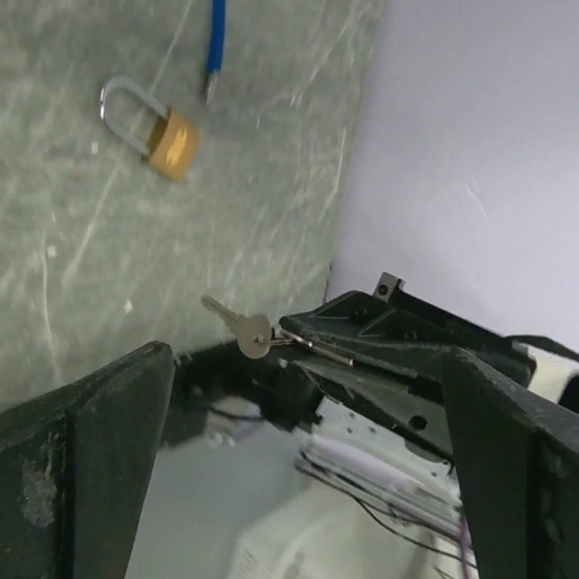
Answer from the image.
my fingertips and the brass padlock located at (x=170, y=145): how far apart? Around 40.5 cm.
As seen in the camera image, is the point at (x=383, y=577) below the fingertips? Yes.
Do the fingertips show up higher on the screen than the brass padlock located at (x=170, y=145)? No.
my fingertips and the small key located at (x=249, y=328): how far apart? Around 8.2 cm.
